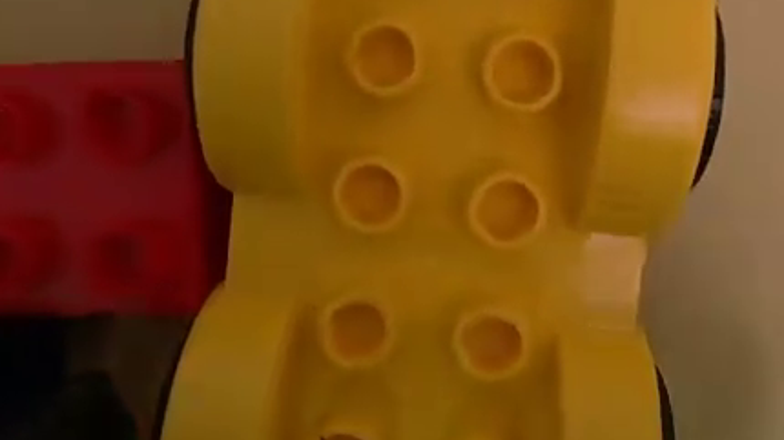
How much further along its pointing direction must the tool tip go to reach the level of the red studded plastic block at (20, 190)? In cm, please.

0.6

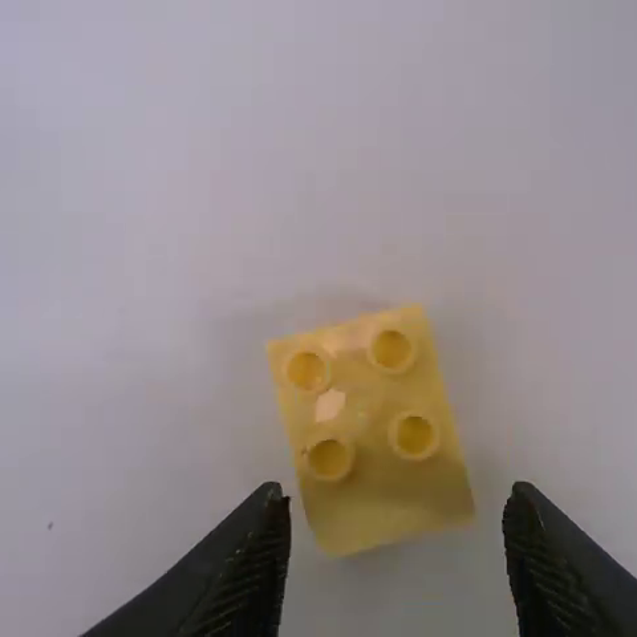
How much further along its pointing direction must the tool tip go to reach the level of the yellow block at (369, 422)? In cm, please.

0.6

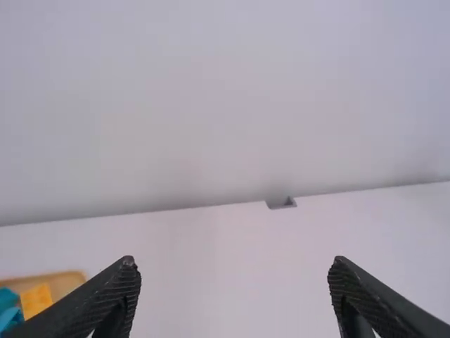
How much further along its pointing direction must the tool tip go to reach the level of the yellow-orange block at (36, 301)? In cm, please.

17.3

